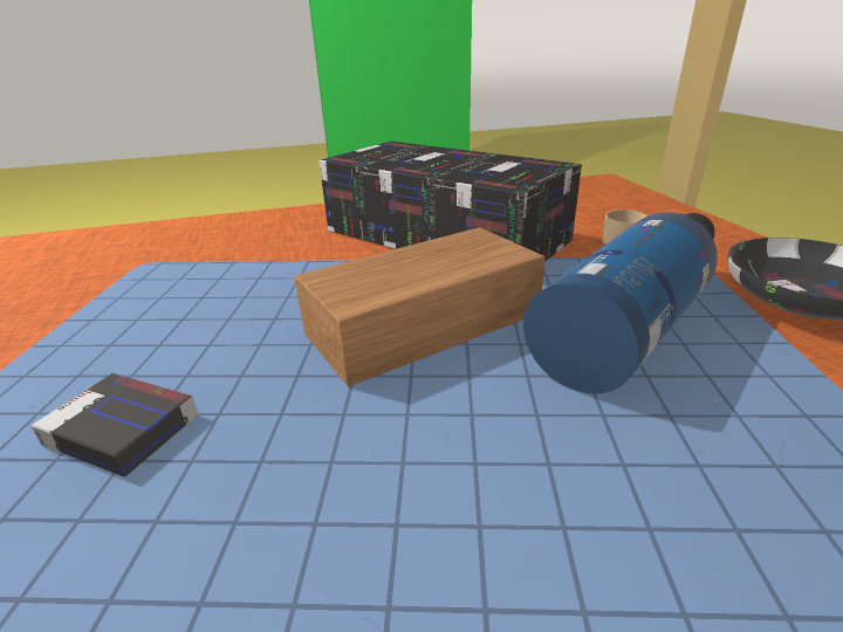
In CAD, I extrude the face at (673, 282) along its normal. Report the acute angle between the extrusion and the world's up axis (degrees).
55
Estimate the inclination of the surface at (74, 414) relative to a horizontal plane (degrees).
0
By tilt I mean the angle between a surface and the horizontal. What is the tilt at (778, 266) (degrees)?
34
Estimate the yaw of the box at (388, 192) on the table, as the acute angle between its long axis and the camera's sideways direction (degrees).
37
